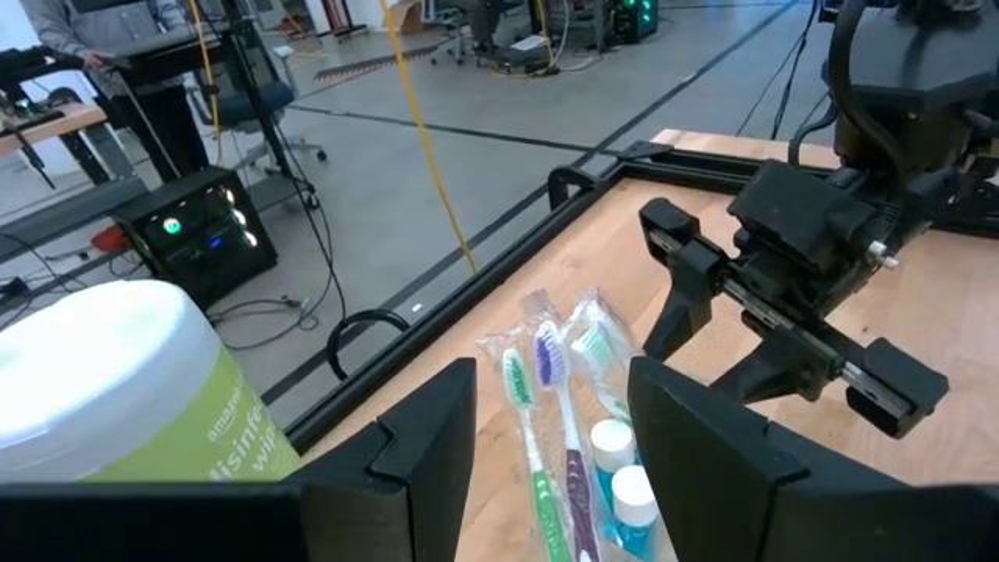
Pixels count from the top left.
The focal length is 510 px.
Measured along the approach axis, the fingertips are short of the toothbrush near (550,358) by 11.7 cm.
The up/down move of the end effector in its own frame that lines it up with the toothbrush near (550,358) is 5.9 cm down.
